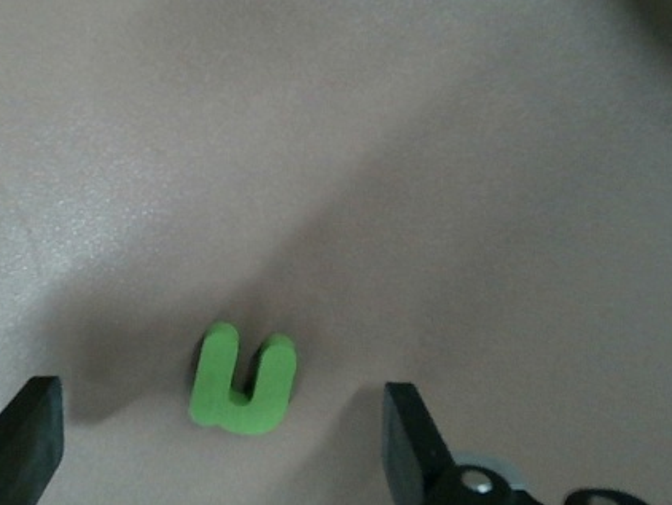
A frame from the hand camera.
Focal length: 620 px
Q: How far do the arm's fingertips sit from the green foam U-like letter?
A: 0.6 inches
